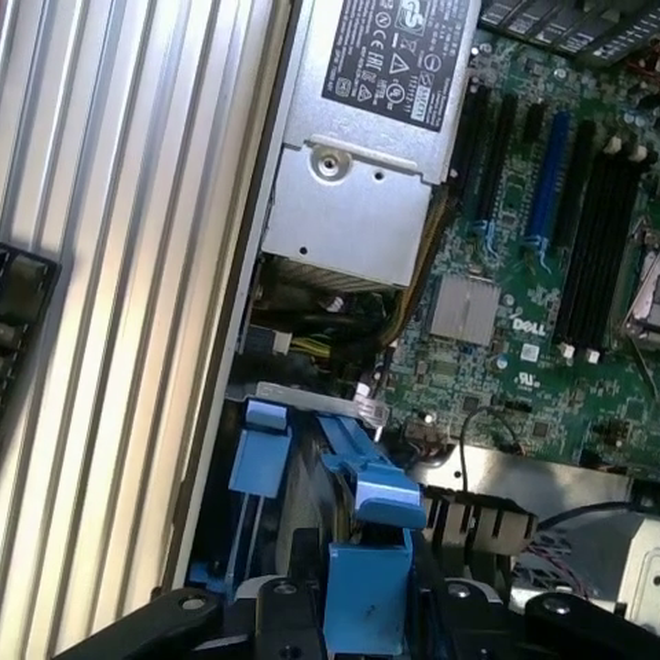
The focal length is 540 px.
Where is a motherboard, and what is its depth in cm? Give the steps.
Pixel: (586, 310)
Opposite edges: (554, 461), (637, 65)
Apparent size = sqrt((637 - 554)^2 + (461 - 65)^2) = 405 px
True size ≈ 28.9 cm
Depth = focal length * true size / apparent size = 540 * 28.9 / 405 = 38.5 cm
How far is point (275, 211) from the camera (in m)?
0.209
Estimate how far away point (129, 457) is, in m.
0.370
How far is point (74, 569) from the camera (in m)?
0.370
